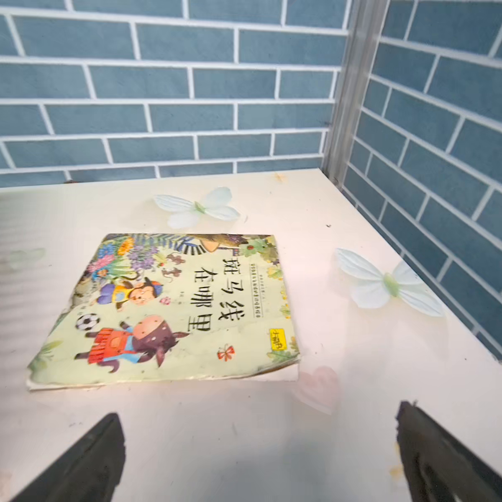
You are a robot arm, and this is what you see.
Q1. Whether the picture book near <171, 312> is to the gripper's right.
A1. no

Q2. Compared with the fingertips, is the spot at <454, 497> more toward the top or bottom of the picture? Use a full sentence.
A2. The spot at <454, 497> is nearer the bottom of the picture than the fingertips.

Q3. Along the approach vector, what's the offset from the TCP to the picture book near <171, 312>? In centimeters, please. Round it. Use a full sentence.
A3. Along the gripper's pointing direction, the picture book near <171, 312> lies ahead of the fingertips by 13 cm.

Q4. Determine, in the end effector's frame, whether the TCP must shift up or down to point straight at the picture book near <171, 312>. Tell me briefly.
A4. Move the gripper down.

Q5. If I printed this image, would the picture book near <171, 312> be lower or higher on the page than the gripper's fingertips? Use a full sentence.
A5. The picture book near <171, 312> is higher in the image.

